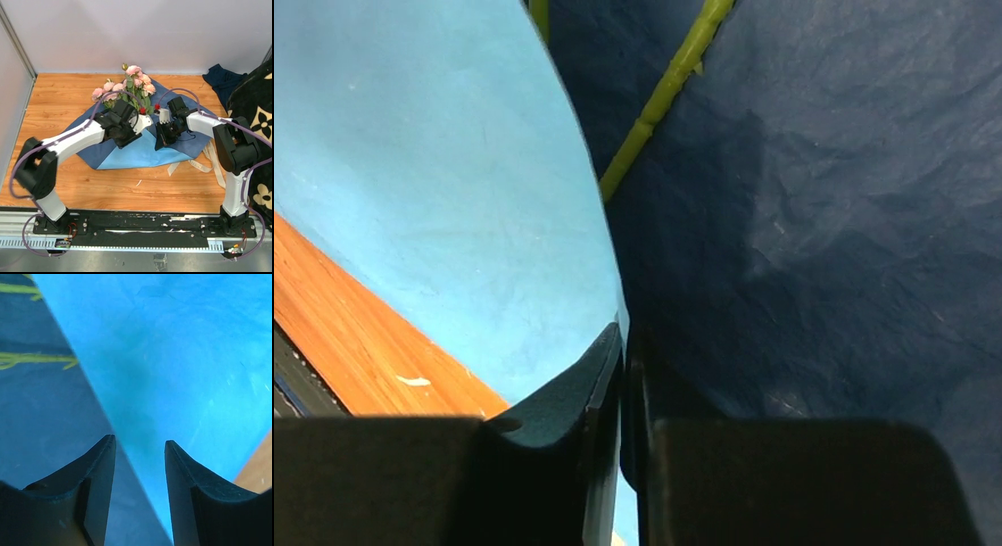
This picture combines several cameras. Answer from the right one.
[request] How far in front of the end effector tip, along its axis, is the green stem at column 659, row 102? In cm, please. A rough figure will do.
[reply] That'd be 2 centimeters.
